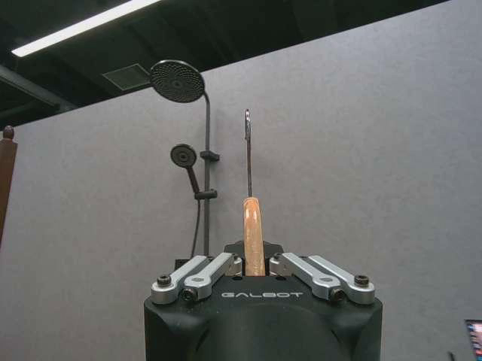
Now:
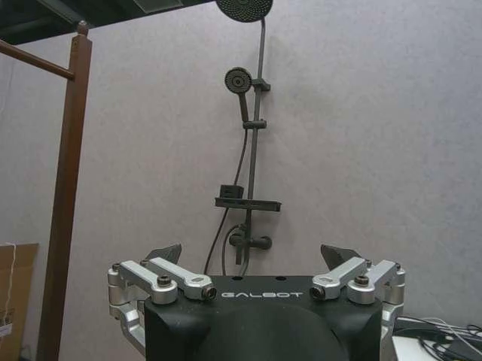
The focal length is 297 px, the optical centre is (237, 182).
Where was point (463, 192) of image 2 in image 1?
[411, 246]
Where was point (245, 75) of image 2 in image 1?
[189, 150]
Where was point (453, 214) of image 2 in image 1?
[406, 270]
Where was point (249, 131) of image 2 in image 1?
[201, 201]
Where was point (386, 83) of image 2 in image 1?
[324, 145]
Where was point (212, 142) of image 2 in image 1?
[168, 215]
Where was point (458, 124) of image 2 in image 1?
[394, 178]
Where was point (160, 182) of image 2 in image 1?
[120, 259]
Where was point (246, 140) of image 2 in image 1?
[199, 210]
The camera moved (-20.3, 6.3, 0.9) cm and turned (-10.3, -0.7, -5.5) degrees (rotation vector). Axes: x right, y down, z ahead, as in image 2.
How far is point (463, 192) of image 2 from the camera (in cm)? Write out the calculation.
Match in image 1: (411, 246)
Lens distortion: small
With the camera's turn undone = (411, 246) rotated by (10.3, 0.7, 5.5) degrees = (407, 208)
Shift in x = 407 - 463 = -56 px
Pixels from centre = 407 - 237 = 170 px
Depth = (focal length * move right - pixels from centre * move ahead) / shift = (297 * (-20.3) - 170 * 0.9) / (-56) = (-6029.1 - 153) / (-56) = -6182.1 / (-56) = 110.4 cm
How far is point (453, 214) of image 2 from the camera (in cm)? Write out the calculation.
Match in image 1: (406, 270)
Lens distortion: small
With the camera's turn undone = (406, 270) rotated by (10.3, 0.7, 5.5) degrees = (397, 230)
Shift in x = 397 - 453 = -56 px
Pixels from centre = 397 - 237 = 160 px
Depth = (focal length * move right - pixels from centre * move ahead) / shift = (297 * (-20.3) - 160 * 0.9) / (-56) = (-6029.1 - 144) / (-56) = -6173.1 / (-56) = 110.2 cm
